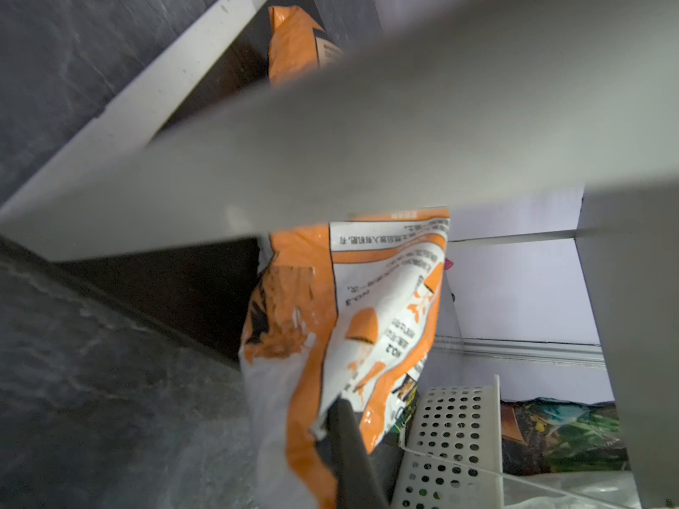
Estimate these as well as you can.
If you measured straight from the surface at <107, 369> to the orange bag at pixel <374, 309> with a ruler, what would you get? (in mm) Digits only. 80
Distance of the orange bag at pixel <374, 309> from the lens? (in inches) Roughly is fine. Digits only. 3
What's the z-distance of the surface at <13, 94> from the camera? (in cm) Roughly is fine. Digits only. 7
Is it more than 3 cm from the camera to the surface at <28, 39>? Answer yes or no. Yes
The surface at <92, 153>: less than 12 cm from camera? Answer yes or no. Yes
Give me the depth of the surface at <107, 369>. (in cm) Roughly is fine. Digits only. 8
